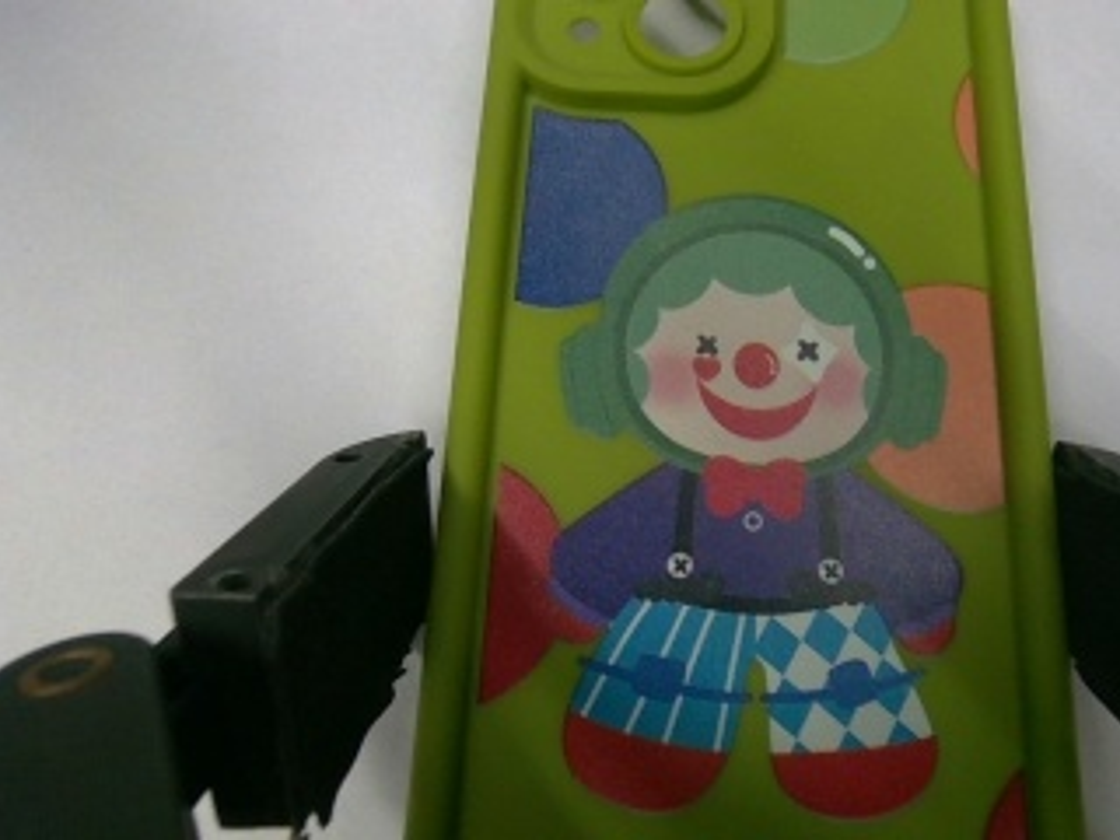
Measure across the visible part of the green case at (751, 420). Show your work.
Actual size ≈ 7.0 cm
Opposite edges: (453, 420), (1044, 420)
Size in pixels = 1044 − 453 = 591 px
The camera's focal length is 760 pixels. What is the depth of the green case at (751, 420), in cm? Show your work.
Distance = focal length × actual size / size in pixels = 760 × 7.0 / 591 = 9.0 cm
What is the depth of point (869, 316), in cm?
9.7
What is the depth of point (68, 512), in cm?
10.2
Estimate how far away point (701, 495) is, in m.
0.092
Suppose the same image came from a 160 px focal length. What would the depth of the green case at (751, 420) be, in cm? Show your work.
Distance = focal length × actual size / size in pixels = 160 × 7.0 / 591 = 1.9 cm
